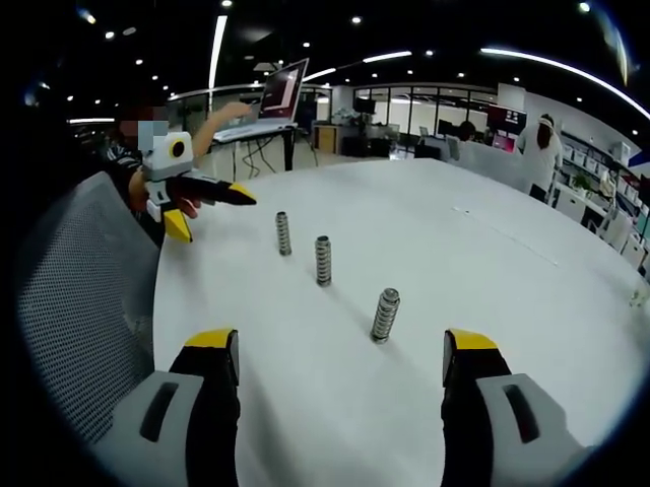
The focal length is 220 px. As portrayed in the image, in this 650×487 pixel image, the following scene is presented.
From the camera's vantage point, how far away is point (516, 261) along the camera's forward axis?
0.891 ft

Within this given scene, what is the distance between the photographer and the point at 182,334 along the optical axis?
0.162m

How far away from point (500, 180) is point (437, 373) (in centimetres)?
112.5

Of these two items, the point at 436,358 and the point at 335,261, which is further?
the point at 335,261

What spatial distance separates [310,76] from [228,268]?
6615 mm

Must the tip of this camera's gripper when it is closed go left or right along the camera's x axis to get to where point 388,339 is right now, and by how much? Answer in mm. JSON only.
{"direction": "right", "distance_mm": 46}

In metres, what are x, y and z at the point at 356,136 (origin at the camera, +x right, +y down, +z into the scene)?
(0.548, -2.406, 4.569)

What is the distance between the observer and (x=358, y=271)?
259mm

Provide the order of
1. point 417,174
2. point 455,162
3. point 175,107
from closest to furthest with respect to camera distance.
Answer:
point 417,174, point 455,162, point 175,107

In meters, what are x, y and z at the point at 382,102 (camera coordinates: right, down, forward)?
(1.377, -3.858, 5.058)

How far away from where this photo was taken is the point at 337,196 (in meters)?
0.483

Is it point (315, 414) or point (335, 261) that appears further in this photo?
point (335, 261)

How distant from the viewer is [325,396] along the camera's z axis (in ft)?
0.425

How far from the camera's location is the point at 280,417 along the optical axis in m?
0.112

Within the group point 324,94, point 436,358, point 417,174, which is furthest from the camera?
point 324,94

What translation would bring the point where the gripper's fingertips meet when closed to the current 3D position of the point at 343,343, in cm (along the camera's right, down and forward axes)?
(0.5, 2.9, 4.7)

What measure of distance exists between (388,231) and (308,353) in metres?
0.241

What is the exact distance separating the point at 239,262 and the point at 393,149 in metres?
5.331

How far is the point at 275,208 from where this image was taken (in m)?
0.420

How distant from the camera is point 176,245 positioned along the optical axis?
300 millimetres

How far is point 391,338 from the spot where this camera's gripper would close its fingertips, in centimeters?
7.5

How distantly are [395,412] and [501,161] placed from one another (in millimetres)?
1209

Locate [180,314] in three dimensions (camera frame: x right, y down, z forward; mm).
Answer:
(-169, 82, 184)

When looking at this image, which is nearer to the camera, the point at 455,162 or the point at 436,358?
the point at 436,358

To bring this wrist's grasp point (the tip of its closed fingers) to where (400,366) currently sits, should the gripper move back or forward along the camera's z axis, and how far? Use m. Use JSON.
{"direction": "forward", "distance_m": 0.024}

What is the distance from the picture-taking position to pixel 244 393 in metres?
0.125

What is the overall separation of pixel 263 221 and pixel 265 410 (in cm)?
30.9
